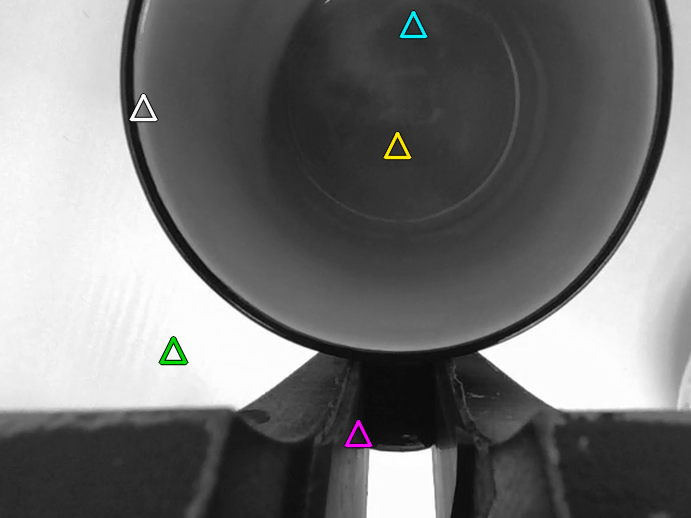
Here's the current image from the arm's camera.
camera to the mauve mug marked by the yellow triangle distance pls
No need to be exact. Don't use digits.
Fourteen centimetres
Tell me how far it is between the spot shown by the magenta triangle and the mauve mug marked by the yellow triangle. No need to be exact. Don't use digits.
Eight centimetres
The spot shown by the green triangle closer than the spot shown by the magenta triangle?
No
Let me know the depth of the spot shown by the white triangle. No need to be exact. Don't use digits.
Nine centimetres
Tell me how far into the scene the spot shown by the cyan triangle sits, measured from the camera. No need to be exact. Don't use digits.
Thirteen centimetres
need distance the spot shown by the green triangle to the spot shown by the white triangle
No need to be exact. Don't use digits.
Seventeen centimetres
